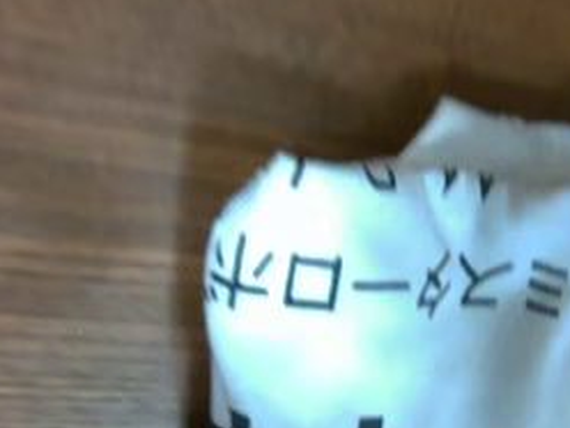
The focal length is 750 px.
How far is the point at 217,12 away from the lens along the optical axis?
15.3 cm

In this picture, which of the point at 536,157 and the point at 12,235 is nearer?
the point at 12,235

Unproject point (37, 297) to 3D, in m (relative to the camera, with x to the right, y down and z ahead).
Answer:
(-0.047, 0.016, 0.146)

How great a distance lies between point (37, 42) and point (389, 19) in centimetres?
7.8

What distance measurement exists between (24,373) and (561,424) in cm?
12.7

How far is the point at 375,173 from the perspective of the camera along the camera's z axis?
0.15 m

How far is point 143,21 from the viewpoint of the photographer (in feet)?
0.48

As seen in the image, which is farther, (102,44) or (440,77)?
(440,77)

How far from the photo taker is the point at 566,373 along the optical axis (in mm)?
180

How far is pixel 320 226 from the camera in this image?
5.79 inches

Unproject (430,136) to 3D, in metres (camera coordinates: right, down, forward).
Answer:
(0.034, -0.018, 0.172)

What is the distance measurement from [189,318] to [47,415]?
3.4 cm

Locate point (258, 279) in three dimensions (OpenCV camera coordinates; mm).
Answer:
(-5, 13, 147)

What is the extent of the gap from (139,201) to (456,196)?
2.67 inches

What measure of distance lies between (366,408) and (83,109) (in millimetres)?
83

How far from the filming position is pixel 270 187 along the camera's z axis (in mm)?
143

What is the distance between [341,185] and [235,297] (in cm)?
3.0

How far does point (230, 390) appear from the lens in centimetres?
15.3

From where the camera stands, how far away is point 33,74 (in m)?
0.14

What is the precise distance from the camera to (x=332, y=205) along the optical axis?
0.481 ft

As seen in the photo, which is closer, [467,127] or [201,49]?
[201,49]
